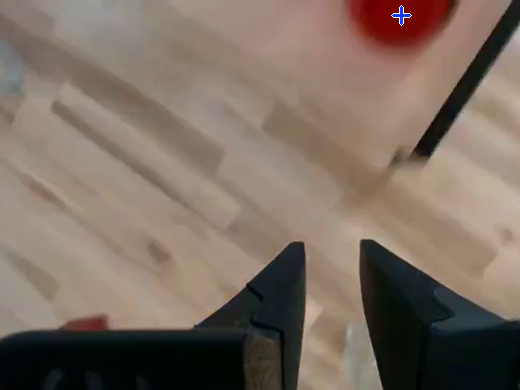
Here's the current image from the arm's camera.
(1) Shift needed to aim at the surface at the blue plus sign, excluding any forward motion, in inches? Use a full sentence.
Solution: The planar move that aligns the end effector with the surface at the blue plus sign is 1.9 inches right and 3.2 inches up.
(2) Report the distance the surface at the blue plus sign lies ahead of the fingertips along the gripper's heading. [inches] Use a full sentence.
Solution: Along the gripper's pointing direction, the surface at the blue plus sign lies ahead of the fingertips by 5.2 inches.
